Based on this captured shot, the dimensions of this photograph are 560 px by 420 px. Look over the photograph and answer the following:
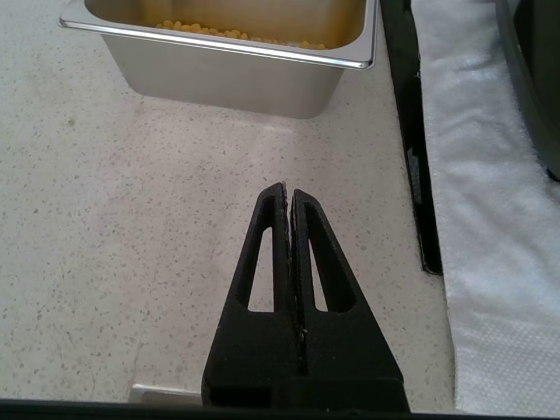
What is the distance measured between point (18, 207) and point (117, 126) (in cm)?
10.2

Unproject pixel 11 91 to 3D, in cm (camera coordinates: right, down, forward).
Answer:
(-24.7, -11.0, 32.9)

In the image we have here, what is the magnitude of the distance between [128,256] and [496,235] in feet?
0.877

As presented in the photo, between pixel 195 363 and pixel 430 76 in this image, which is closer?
pixel 195 363

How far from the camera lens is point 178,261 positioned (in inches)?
10.59

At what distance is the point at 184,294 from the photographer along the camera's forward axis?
0.850ft

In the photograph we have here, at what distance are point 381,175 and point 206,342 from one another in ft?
0.614

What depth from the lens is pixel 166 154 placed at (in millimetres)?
305

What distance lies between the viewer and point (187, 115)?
0.325 m

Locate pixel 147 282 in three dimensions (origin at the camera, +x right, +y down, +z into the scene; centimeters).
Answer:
(-9.4, 5.2, 26.1)

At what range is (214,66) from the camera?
28.0 cm

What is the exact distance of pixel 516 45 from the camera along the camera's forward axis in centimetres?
31.9

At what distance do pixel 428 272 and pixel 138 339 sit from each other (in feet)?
0.677

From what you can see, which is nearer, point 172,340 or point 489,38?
point 172,340

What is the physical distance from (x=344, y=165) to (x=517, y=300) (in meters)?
0.153

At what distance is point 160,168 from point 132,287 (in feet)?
0.317

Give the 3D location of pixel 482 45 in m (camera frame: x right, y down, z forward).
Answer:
(0.187, -0.153, 0.371)

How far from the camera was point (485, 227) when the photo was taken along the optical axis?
29.0 centimetres

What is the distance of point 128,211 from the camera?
0.921 feet

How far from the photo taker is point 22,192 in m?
0.282
